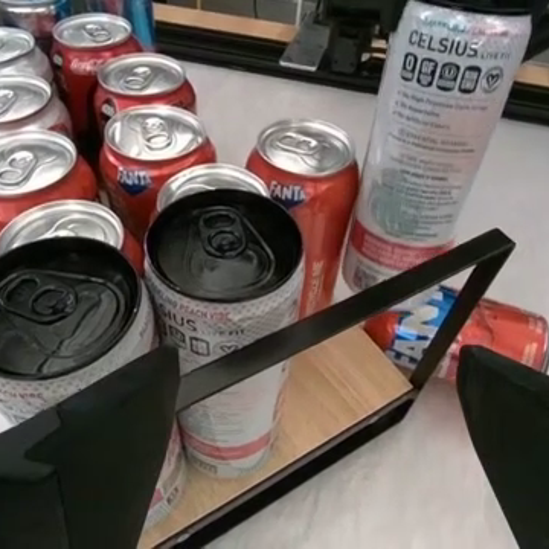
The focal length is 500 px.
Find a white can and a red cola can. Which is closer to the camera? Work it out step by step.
White can: at (55, 298), depth ≈ 14.9 cm
Red cola can: at (157, 139), depth ≈ 26.0 cm
Depths: 14.9 < 26.0
Closer: white can
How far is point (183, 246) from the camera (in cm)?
16.7
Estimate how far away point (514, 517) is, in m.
0.085
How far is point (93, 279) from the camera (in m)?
0.155
